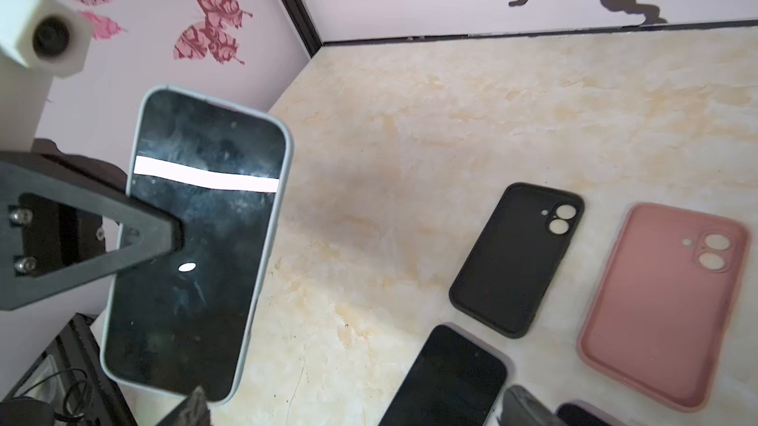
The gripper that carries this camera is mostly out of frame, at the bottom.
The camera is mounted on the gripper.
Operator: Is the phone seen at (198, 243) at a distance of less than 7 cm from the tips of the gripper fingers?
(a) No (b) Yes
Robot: a
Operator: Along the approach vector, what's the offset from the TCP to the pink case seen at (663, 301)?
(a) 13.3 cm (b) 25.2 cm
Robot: a
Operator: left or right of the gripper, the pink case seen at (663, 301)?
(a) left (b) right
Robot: b
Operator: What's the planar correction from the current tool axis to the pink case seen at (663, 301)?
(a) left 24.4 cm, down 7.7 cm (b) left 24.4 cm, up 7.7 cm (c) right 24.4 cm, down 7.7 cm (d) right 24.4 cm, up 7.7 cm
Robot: c
